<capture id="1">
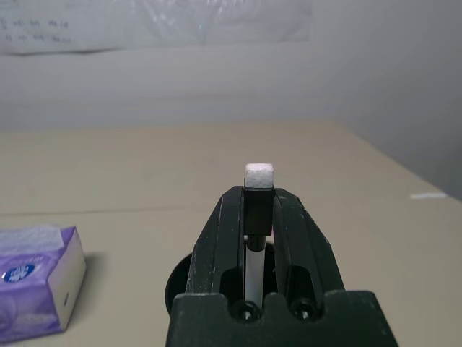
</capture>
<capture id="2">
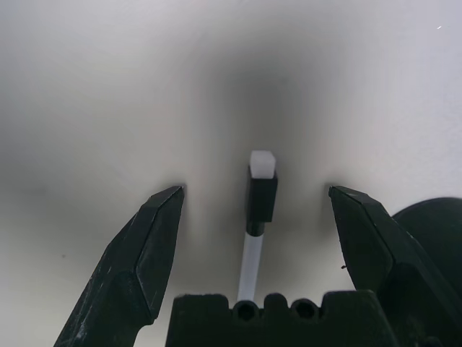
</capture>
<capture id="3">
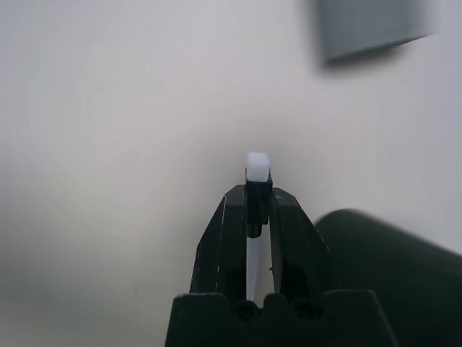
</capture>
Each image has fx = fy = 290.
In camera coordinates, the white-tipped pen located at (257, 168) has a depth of 0.121 m.
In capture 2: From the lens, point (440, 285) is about 0.068 m away.
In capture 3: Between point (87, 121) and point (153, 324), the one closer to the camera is point (87, 121).
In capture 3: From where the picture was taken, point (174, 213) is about 0.183 m away.
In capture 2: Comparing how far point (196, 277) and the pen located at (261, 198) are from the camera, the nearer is the pen located at (261, 198).
